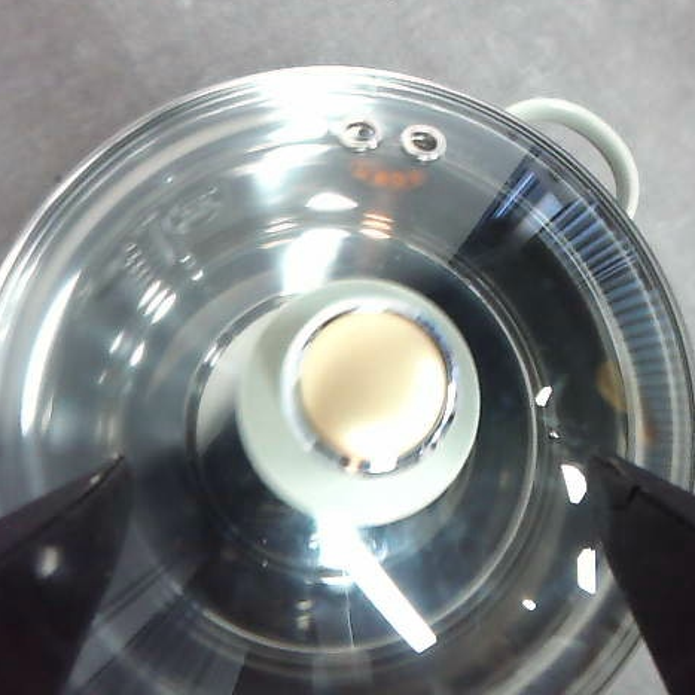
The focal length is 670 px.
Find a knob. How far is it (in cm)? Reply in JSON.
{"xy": [369, 396], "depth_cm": 17.4}
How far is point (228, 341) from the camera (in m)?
0.309
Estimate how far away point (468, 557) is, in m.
0.299
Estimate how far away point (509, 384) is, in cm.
31.8
